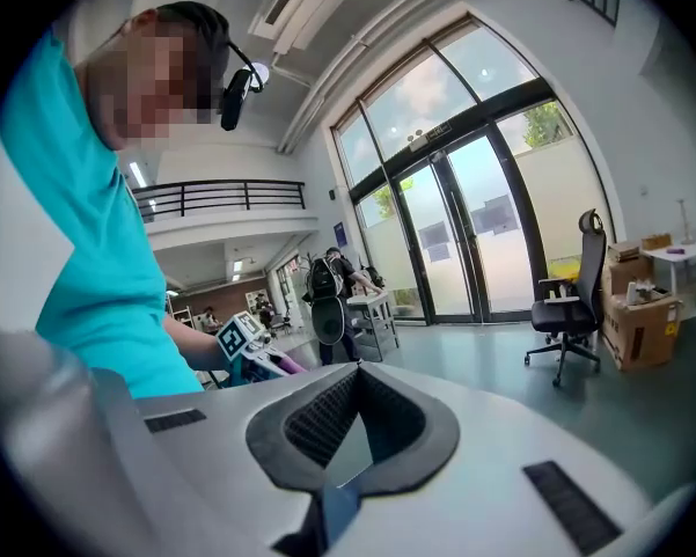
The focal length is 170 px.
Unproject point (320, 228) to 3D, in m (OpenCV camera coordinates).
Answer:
(-0.670, -1.194, 4.094)

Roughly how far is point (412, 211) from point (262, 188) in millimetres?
3452

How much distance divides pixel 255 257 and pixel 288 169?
3138 mm

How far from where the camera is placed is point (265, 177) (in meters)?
3.818

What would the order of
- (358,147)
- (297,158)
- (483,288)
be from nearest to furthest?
(483,288)
(358,147)
(297,158)

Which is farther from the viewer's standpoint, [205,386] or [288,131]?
[288,131]

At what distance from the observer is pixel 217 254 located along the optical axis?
4372mm

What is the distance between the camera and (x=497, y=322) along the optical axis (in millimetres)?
1895

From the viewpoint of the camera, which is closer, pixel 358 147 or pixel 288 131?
pixel 358 147

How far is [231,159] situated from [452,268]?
5318 mm

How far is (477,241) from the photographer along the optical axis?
1.960 m

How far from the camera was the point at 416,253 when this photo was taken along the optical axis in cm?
269.7

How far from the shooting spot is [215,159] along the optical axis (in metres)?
3.172

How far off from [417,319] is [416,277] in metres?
0.776

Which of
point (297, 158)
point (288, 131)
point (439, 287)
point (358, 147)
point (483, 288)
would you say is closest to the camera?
point (483, 288)

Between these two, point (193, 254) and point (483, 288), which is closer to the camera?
point (483, 288)

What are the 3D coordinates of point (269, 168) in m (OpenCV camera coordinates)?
(-2.060, -2.844, 3.915)

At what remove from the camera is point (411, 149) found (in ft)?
7.321

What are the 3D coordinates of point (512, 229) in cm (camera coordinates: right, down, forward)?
(197.7, -59.0, 158.9)

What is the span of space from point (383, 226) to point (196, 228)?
3501 mm

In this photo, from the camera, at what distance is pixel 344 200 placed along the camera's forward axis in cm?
338.5

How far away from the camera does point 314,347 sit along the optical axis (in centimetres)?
361.0

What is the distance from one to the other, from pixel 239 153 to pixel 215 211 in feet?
5.911
